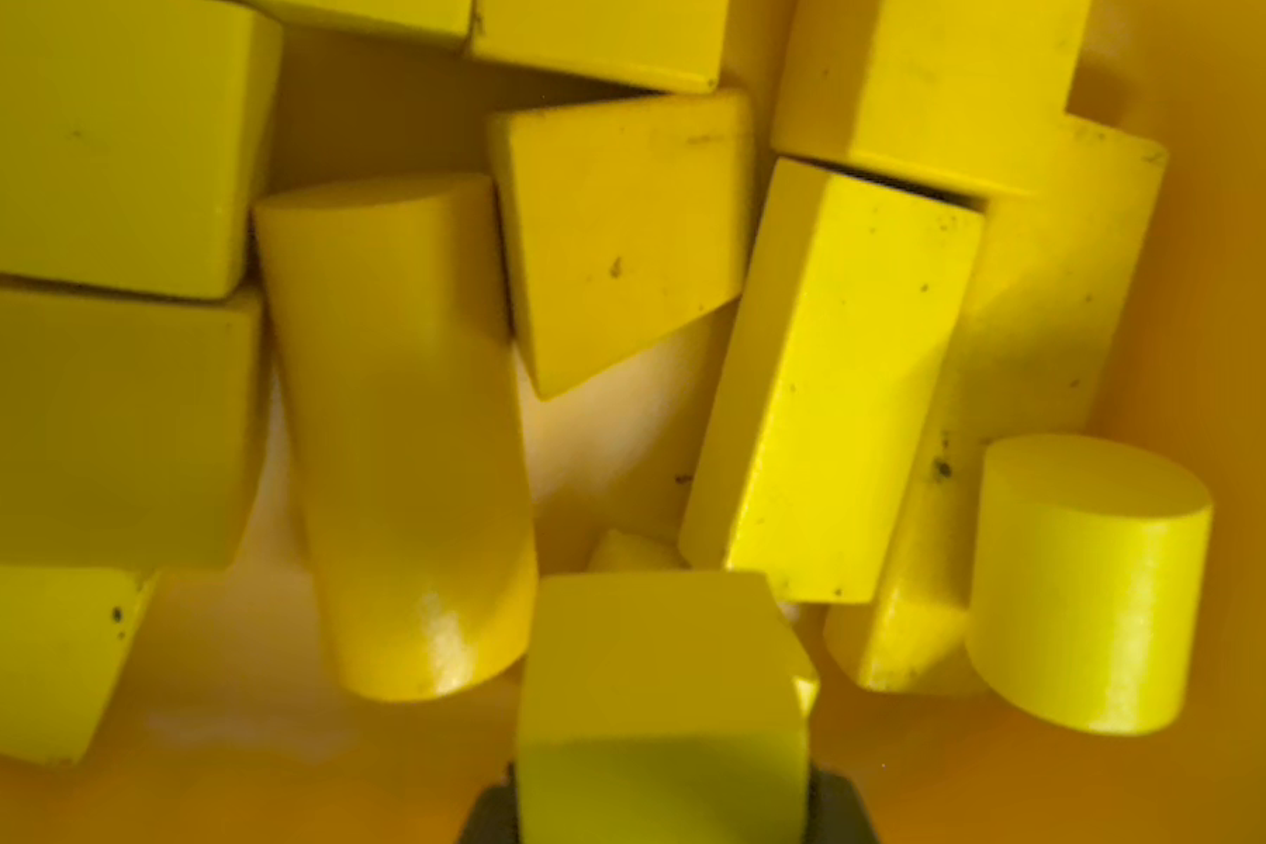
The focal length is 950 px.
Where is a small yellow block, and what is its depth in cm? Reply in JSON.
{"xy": [934, 30], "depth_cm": 11.9}
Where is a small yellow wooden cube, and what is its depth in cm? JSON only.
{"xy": [100, 124], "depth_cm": 9.8}
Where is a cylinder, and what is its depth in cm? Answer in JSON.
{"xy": [1095, 516], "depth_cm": 12.3}
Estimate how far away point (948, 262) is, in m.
0.139
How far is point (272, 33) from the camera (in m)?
0.109
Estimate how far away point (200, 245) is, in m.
0.103
